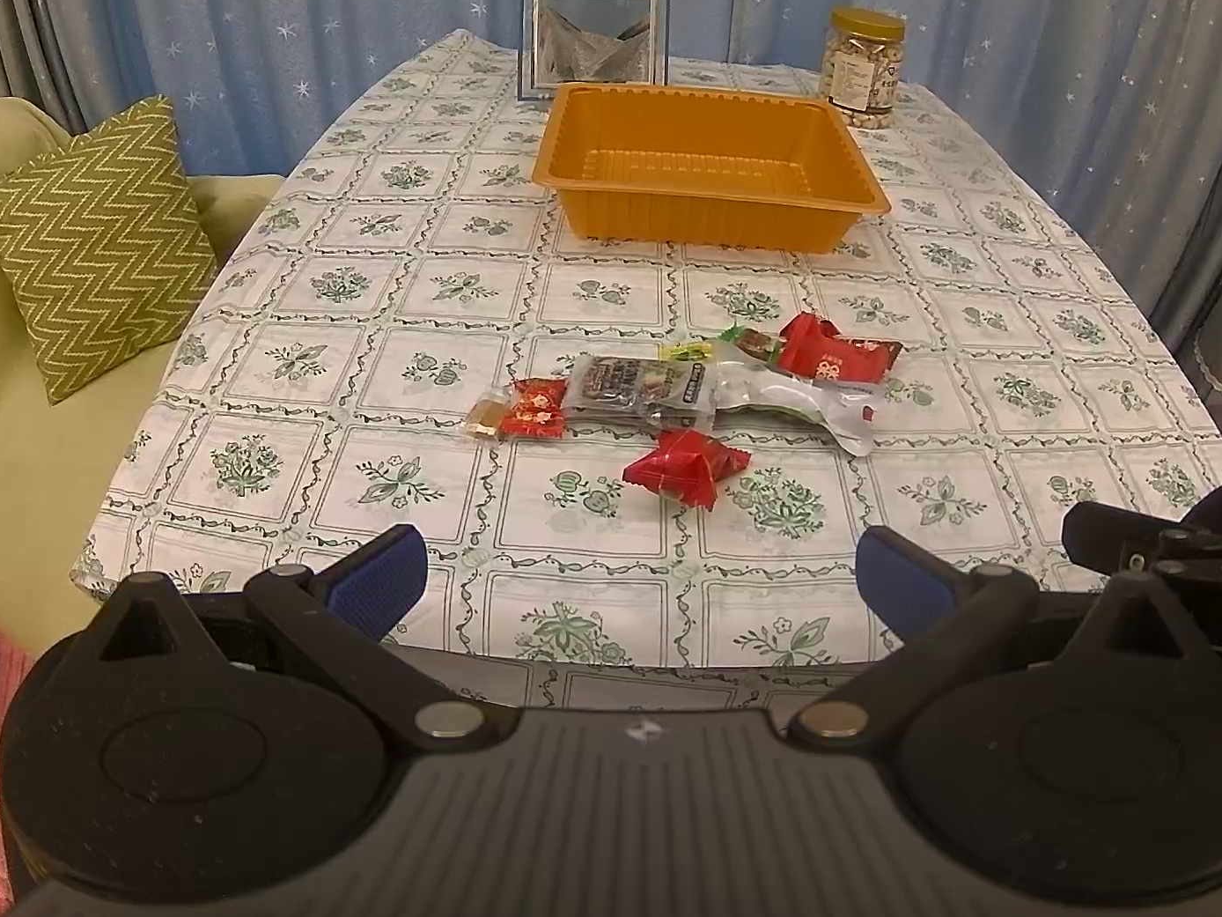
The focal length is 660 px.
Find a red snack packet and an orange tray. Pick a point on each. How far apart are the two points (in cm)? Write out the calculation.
Red snack packet: at (686, 468), depth ≈ 31.3 cm
Orange tray: at (642, 161), depth ≈ 62.1 cm
Gap in the image plane ≈ 25.2 cm
Depth gap = 62.1 - 31.3 = 30.8 cm
Distance = sqrt(gap in the image plane^2 + depth gap^2) = sqrt(25.2^2 + 30.8^2) = 39.8 cm
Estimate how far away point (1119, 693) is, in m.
0.053
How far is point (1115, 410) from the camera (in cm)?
39.9
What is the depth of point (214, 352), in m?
0.397
